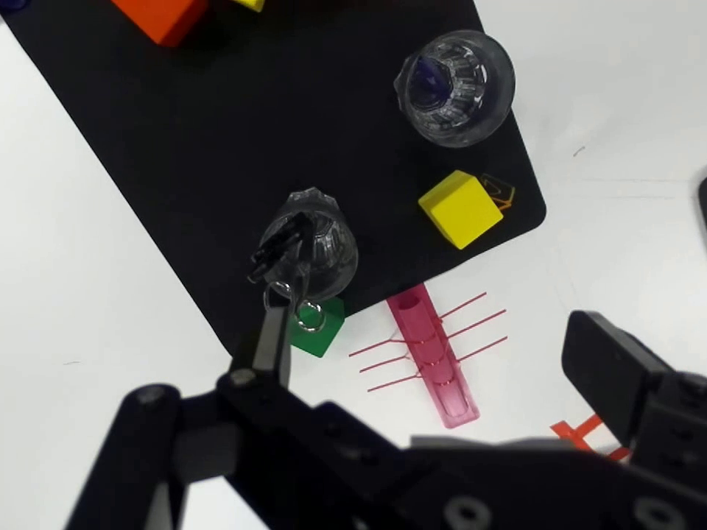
How far does the green cube seen at 323,339 sit from the pink translucent trough seen at 433,368? Tell me briefly.
roughly 136 mm
How far is it from the black rectangular mat seen at 246,139 over to the yellow cube seen at 464,213? Tell me briefly.
It's about 215 mm.
How wide does the hand have to open to take the yellow cube seen at 464,213? Tell me briefly.
About 53 mm across.
Say which is more distant from the camera: the pink translucent trough seen at 433,368 or the yellow cube seen at 464,213. Tell me briefly.
The pink translucent trough is deeper.
